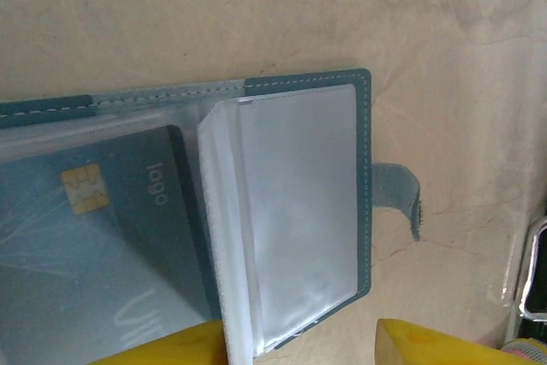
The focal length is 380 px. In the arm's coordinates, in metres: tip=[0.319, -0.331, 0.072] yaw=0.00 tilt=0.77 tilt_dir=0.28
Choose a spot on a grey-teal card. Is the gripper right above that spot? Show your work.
Grey-teal card: at (95, 254)
Spot straight below the gripper: (210, 277)
Error right in the picture: about -0.033 m
Error up in the picture: about 0.019 m
Picture right, in the arm's axes = (cos(yaw), sin(yaw)) = (cos(0.00), sin(0.00)) = (1.000, 0.000)
Picture up, in the arm's axes = (-sin(yaw), cos(yaw)) = (0.000, 1.000)
Move = error right * picture right + error up * picture up = -0.033 * (1.000, 0.000) + 0.019 * (0.000, 1.000) = (-0.033, 0.019) m
New position = tip + move = (0.319, -0.331) + (-0.033, 0.019) = (0.286, -0.312) m
Length of the move = sqrt((-0.033)^2 + 0.019^2) = 0.038 m
Lined up (within 0.02 m)? 0.038 >= 0.02, so no
